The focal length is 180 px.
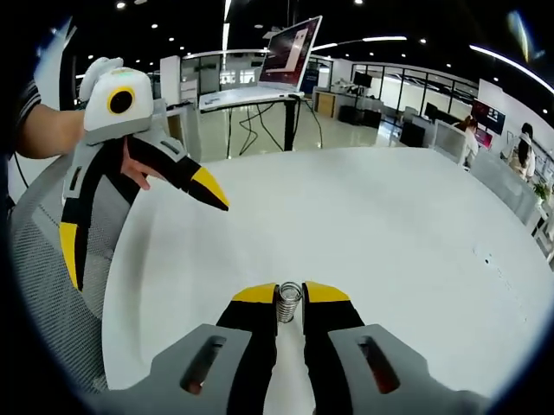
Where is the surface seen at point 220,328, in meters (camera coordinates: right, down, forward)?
(-0.024, 0.048, 0.056)

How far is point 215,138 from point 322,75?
4145 millimetres

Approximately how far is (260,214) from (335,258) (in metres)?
0.122

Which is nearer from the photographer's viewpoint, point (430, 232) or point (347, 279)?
point (347, 279)

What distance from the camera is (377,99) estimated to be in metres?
4.009

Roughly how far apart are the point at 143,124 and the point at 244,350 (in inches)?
7.74

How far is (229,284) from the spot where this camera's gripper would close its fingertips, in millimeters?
81

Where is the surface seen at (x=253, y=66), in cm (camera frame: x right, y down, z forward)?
(-88.8, -401.2, 415.2)

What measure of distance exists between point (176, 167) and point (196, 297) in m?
0.133

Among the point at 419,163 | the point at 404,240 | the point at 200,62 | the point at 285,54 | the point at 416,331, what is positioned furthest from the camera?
the point at 200,62

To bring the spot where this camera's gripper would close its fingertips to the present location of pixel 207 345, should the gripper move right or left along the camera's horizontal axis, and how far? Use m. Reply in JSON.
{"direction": "left", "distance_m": 0.031}

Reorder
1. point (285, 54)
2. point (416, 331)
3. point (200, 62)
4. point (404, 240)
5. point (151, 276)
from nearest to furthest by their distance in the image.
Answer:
point (416, 331) < point (151, 276) < point (404, 240) < point (285, 54) < point (200, 62)

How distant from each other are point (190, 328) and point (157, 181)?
0.336 metres

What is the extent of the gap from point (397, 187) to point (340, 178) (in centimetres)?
13.8

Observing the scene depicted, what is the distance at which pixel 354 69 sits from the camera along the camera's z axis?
4.436m

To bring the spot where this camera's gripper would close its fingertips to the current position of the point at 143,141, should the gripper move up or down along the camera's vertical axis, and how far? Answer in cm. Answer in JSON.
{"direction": "up", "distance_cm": 12.5}

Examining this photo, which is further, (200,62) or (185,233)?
(200,62)

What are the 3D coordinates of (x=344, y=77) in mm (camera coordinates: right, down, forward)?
(1921, -4074, 4612)

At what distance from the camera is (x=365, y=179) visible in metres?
0.368

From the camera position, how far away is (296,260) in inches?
8.01

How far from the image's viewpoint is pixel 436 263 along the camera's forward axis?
187 mm

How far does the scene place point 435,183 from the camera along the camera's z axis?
386 mm

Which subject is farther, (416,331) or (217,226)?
(217,226)

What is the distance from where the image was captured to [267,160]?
42.1cm

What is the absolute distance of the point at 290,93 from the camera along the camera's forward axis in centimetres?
38.9

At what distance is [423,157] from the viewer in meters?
0.554

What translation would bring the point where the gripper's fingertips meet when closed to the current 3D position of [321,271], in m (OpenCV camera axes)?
(0.038, 0.012, 0.067)
